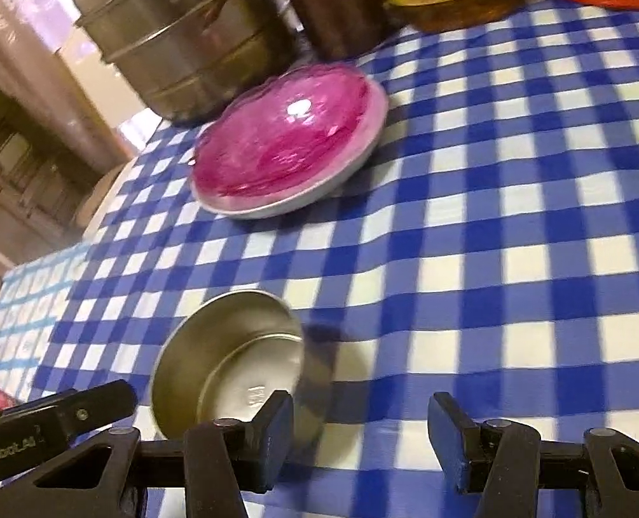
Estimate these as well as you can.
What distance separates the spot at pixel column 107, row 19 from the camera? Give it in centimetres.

49.9 centimetres.

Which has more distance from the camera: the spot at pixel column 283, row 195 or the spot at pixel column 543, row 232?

The spot at pixel column 283, row 195.

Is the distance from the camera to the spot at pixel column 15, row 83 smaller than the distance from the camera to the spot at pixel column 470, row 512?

No.

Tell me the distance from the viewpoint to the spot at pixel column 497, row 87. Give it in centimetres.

39.2 centimetres.

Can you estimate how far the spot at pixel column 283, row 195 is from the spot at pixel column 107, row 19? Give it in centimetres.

37.1 centimetres.

